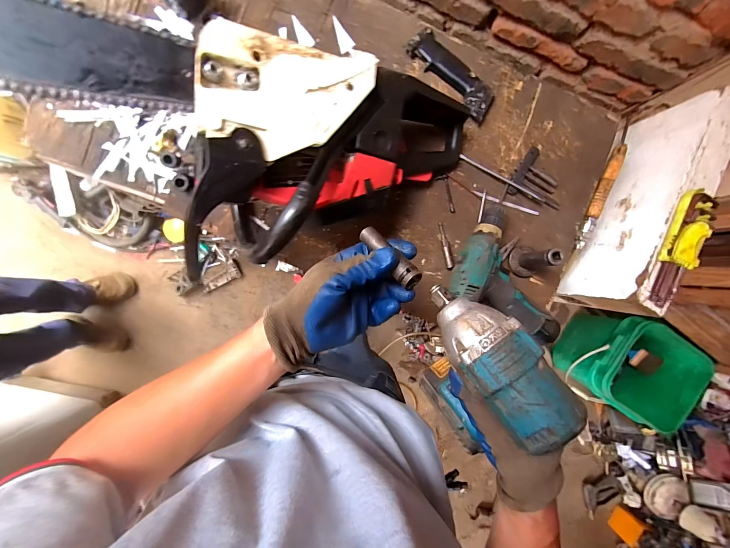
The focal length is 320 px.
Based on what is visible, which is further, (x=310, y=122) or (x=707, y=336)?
(x=707, y=336)

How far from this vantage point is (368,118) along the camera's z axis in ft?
1.275

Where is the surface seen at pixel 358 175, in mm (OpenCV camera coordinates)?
(-8, -123, 401)

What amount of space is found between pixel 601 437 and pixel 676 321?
25.04 inches

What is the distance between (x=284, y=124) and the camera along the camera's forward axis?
1.117 feet

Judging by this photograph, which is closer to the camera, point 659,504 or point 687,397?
point 687,397

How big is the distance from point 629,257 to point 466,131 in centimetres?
32.9

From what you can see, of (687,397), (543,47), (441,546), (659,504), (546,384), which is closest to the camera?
(546,384)

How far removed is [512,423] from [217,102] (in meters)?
0.382

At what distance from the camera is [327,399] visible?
40.0 cm

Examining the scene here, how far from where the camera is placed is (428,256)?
0.552 metres

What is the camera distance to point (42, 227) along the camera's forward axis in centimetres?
125.0

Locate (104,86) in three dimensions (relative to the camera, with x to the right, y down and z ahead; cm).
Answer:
(-24.1, -17.3, 29.6)

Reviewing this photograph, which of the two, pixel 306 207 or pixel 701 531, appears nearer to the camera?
pixel 306 207

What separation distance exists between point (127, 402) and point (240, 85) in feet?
1.058

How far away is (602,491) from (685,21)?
1627mm

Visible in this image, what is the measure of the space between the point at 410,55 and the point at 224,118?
1.249 ft

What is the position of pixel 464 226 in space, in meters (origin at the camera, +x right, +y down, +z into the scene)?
(0.174, -0.082, 0.555)

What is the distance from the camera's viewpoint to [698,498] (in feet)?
4.056

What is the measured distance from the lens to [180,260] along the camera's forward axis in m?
1.303

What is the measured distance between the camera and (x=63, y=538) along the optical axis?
0.618 ft

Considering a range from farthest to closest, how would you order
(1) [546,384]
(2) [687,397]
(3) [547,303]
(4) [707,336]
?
(2) [687,397] > (4) [707,336] > (3) [547,303] > (1) [546,384]

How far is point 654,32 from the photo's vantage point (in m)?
0.603
